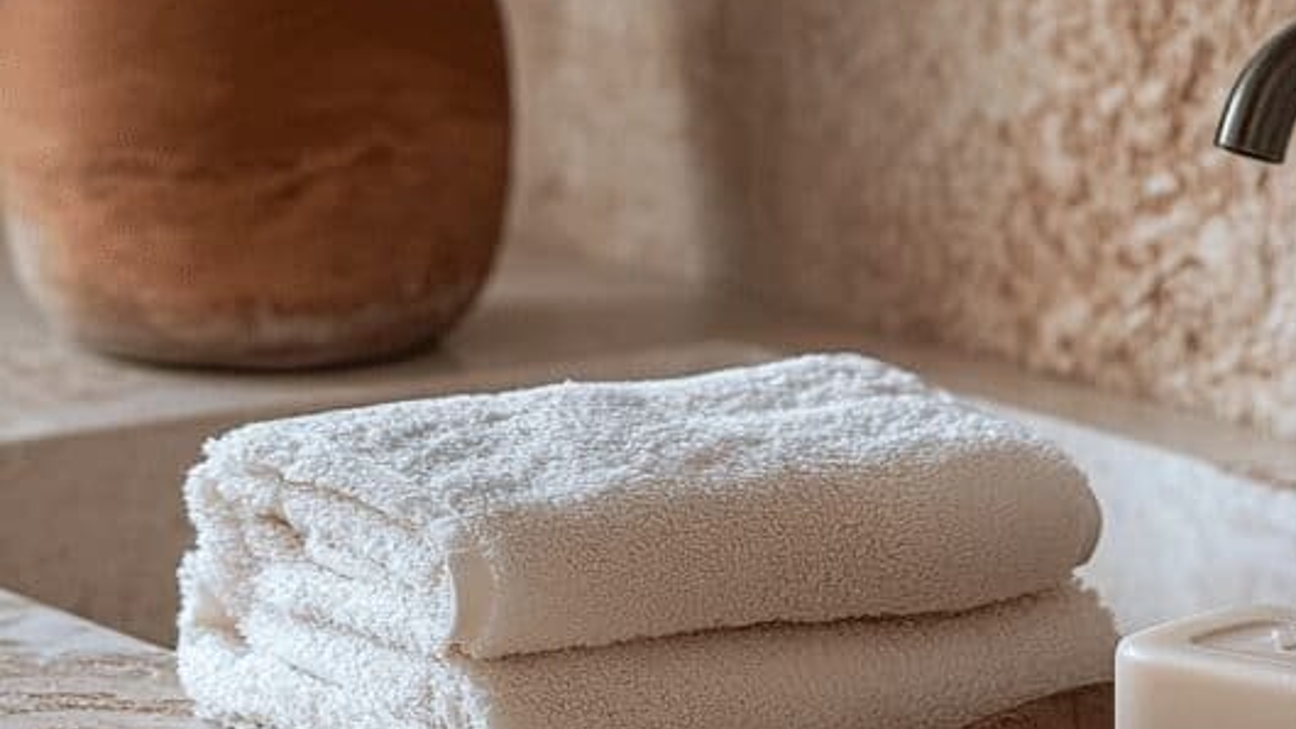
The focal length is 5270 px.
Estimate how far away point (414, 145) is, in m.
1.87
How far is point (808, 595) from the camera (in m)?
1.35
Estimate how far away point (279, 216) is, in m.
1.85
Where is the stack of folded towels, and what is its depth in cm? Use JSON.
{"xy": [632, 588], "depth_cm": 132.0}
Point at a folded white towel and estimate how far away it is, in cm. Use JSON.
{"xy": [632, 700], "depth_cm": 133.2}
